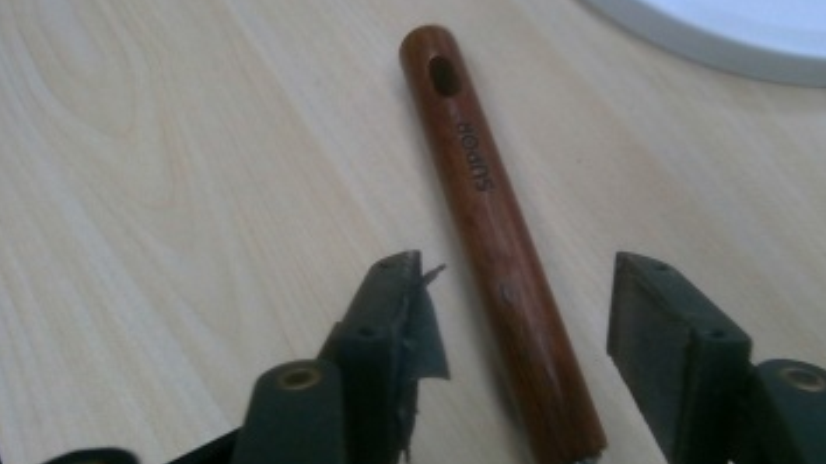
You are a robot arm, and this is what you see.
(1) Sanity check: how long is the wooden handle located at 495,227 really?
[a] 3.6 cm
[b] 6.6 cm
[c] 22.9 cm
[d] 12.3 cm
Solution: d
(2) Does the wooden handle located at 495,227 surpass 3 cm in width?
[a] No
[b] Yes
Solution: a
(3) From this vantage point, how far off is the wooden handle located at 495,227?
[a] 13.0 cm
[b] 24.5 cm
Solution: a
